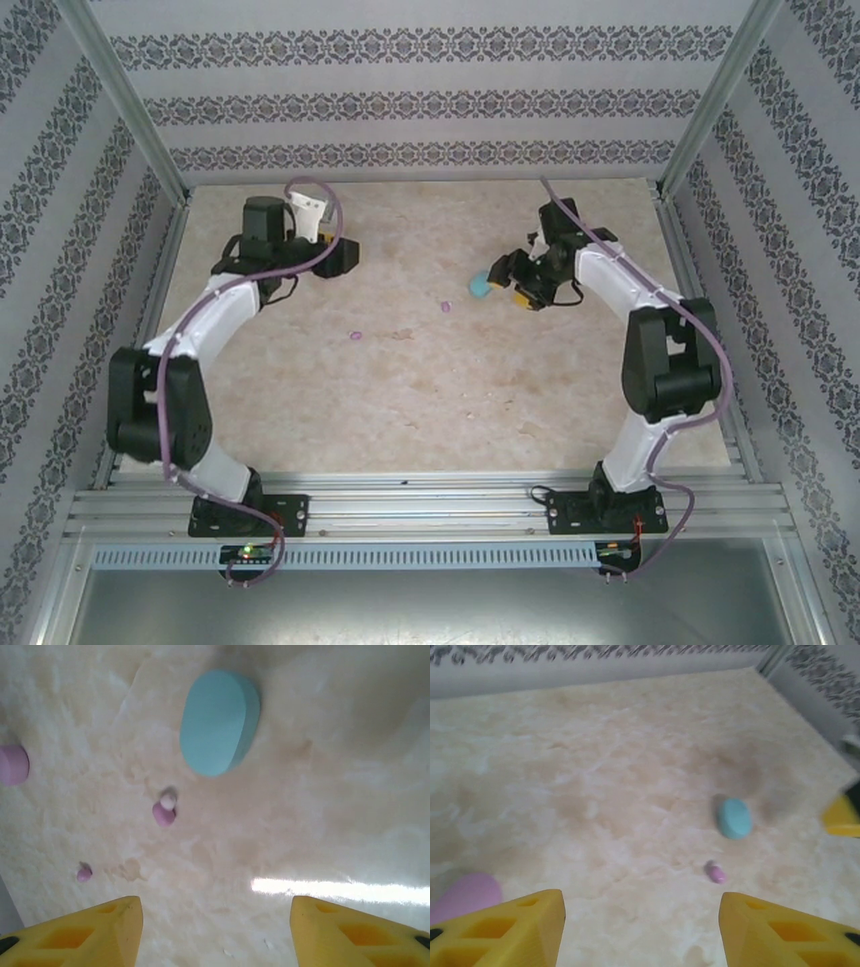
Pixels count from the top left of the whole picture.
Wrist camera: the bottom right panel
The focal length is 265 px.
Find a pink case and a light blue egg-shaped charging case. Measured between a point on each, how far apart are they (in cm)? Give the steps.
Pink case: at (463, 894), depth ~ 22.2 cm
Light blue egg-shaped charging case: at (734, 818), depth ~ 36.3 cm
Gap across the image ~ 28.6 cm
Depth gap = 36.3 - 22.2 = 14.1 cm
Straight-line distance = sqrt(gap across the image**2 + depth gap**2) = sqrt(28.6**2 + 14.1**2) = 31.9 cm
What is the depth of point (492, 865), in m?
0.261
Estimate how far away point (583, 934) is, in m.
0.255
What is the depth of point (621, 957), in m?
0.256
